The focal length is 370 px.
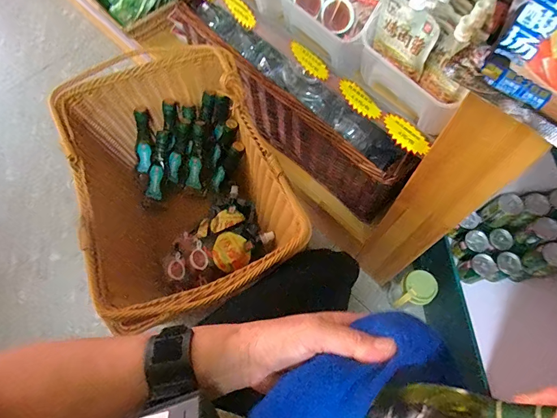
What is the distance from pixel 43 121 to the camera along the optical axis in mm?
1183

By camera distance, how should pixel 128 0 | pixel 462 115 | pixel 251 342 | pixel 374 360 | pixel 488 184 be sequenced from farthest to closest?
pixel 128 0 → pixel 488 184 → pixel 462 115 → pixel 251 342 → pixel 374 360

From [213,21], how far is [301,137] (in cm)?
34.2

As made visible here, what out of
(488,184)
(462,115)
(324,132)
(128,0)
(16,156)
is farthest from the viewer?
(16,156)

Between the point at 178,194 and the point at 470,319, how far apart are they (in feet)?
2.236

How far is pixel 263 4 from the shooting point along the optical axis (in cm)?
63.4

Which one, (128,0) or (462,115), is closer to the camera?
(462,115)

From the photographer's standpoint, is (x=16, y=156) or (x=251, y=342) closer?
(x=251, y=342)

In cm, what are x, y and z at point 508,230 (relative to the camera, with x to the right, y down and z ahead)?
(48.9, 4.6, 77.5)

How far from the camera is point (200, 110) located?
0.787 m

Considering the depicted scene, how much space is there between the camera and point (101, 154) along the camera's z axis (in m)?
0.740

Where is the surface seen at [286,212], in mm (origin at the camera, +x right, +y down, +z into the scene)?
(14, 6, 621)

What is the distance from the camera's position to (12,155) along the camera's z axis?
3.921 feet

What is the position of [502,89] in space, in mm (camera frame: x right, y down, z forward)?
(200, -107, 328)

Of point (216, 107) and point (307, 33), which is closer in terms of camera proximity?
point (307, 33)

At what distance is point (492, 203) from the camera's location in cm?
76.9

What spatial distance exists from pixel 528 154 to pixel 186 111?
617 millimetres

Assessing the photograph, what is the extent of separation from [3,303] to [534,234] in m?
1.344

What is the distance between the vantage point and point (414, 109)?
0.542 metres

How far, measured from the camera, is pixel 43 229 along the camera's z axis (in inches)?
43.24

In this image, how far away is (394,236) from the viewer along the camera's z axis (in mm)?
766

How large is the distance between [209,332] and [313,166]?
2.177 ft

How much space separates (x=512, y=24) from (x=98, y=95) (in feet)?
2.167
